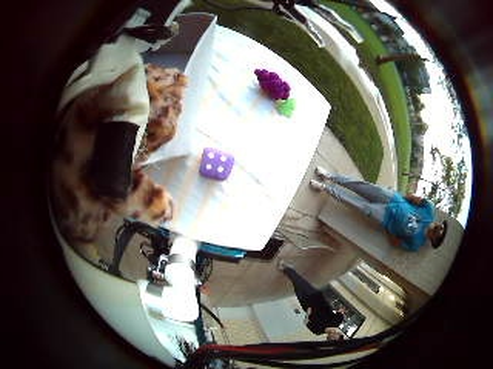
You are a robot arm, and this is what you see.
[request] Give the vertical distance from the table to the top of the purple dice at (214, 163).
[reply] 2.9 in
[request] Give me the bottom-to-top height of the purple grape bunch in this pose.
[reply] 2.3 in
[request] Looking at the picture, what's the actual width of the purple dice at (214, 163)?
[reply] 2.9 in
